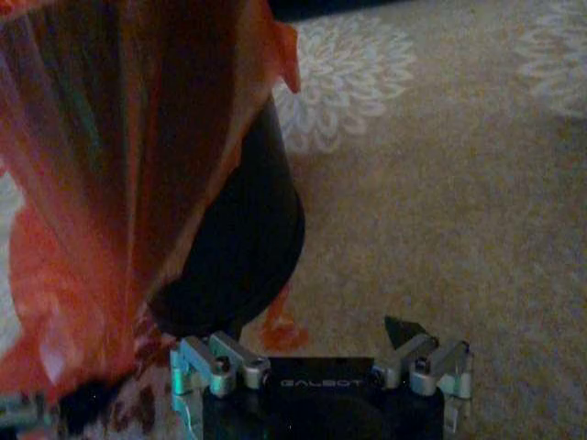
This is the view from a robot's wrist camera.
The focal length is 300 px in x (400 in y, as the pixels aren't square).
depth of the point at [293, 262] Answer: 36.7 cm.
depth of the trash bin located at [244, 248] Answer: 31.4 cm.
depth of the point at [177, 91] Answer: 21.8 cm.
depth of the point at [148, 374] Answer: 33.6 cm.
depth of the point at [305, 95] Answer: 58.8 cm.
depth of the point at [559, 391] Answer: 23.6 cm.
